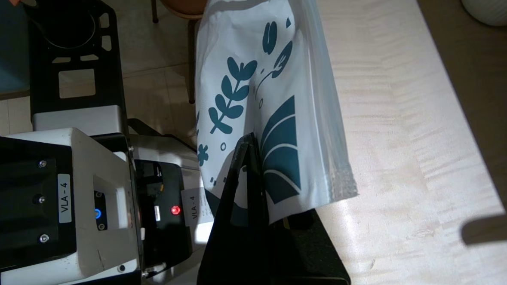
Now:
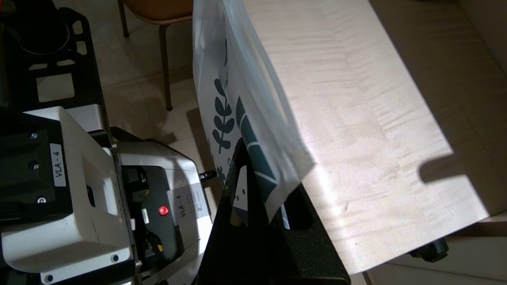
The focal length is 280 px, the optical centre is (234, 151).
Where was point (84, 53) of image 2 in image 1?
[109, 48]
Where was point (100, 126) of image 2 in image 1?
[118, 128]
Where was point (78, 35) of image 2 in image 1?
[104, 29]
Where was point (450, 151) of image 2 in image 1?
[501, 210]
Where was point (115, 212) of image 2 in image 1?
[125, 224]
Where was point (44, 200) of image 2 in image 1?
[47, 237]
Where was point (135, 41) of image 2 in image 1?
[163, 27]
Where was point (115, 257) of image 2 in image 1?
[122, 267]
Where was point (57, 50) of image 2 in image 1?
[81, 45]
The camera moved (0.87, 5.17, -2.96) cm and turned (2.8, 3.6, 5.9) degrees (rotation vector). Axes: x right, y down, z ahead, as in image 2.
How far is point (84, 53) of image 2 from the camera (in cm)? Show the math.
In image 1: (109, 48)
Lens distortion: small
Without the rotation = (109, 48) rotated by (-2.8, -3.6, -5.9) degrees = (80, 75)
Disparity in y = 75 - 53 = 22 px
Pixels from centre = 75 - 151 = -76 px
Depth = (focal length * move down - pixels from centre * move ahead) / disparity = (280 * 5.17 - (-76) * (-2.96)) / 22 = (1447.6 - 224.96) / 22 = 1222.64 / 22 = 55.6 cm
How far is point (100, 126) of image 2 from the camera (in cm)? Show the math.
In image 1: (118, 128)
Lens distortion: small
Without the rotation = (118, 128) rotated by (-2.8, -3.6, -5.9) degrees = (96, 155)
Disparity in y = 155 - 126 = 29 px
Pixels from centre = 155 - 151 = 4 px
Depth = (focal length * move down - pixels from centre * move ahead) / disparity = (280 * 5.17 - 4 * (-2.96)) / 29 = (1447.6 - (-11.84)) / 29 = 1459.44 / 29 = 50.3 cm
